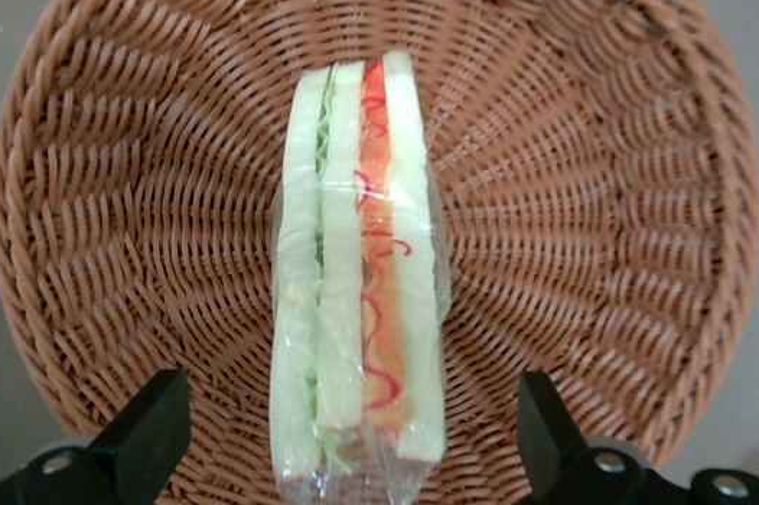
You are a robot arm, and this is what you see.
1. The basket located at <612, 108>: left or right of the hand? Reply in plain English.
Right, no doubt.
2. How far off is the sandwich located at <361, 282> from the hand's fingertips in metres? Reply in plain English.
The fingertips are 0.029 m from the sandwich located at <361, 282>.
3. Along the tool's up/down axis, how far is the basket located at <612, 108> from the gripper's pointing line in metres? Reply in plain English.
That's 0.078 m up, gripper frame.
4. Forward gap along the tool axis between gripper tips and the basket located at <612, 108> in metres? Reply in plain English.
I'd say 0.087 m.
